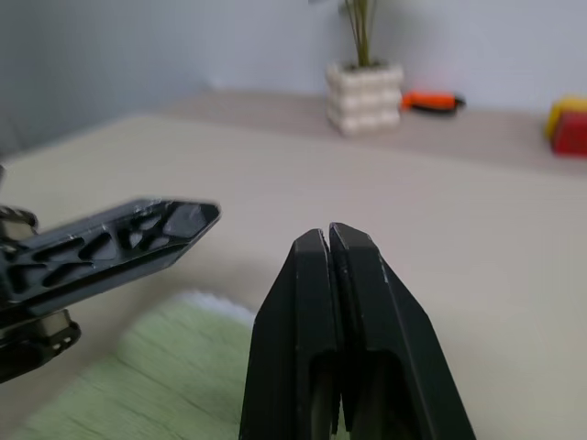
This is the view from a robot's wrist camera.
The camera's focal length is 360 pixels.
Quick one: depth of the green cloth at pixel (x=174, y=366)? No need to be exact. about 19 cm
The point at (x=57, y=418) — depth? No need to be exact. about 18 cm
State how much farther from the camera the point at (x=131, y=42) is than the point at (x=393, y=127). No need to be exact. about 34 cm
